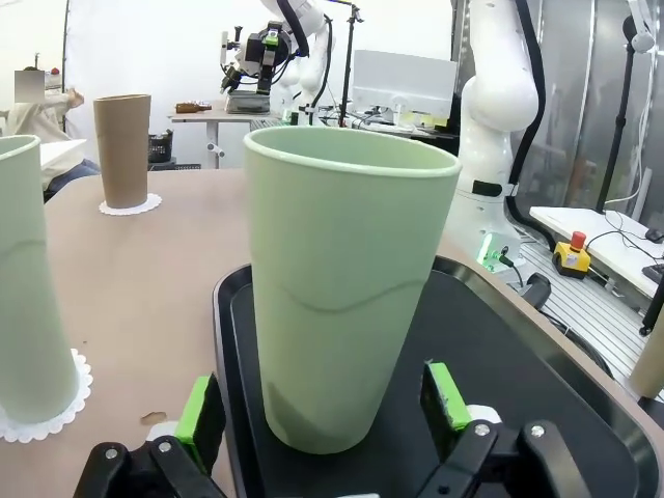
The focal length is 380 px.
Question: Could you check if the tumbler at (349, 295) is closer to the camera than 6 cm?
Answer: No.

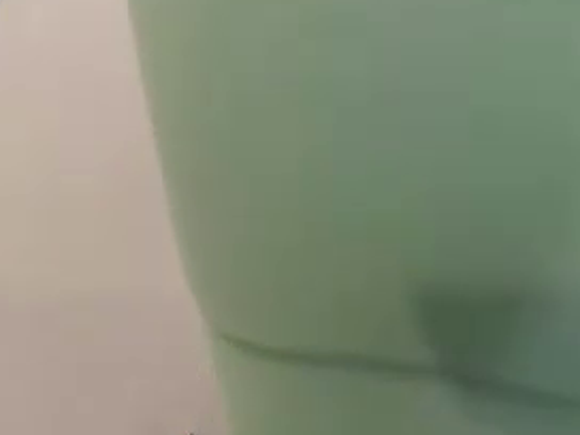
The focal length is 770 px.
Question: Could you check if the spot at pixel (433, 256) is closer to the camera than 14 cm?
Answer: Yes.

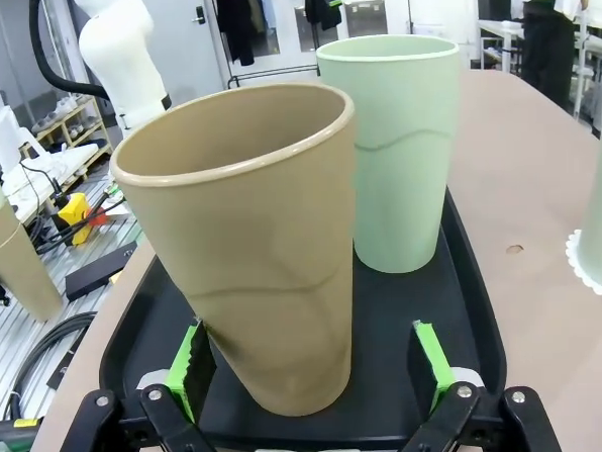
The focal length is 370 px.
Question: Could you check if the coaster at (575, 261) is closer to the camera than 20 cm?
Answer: No.

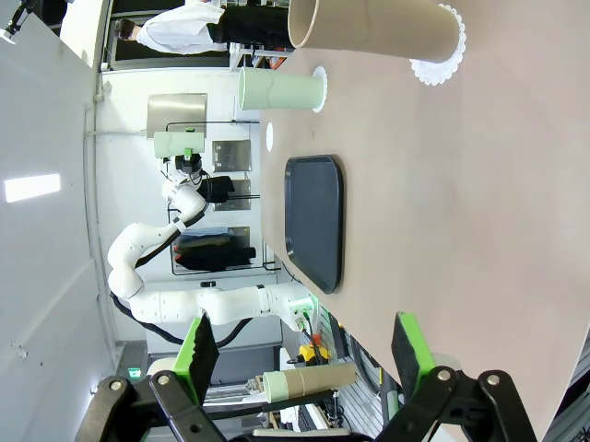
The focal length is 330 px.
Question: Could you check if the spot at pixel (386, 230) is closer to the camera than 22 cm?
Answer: No.

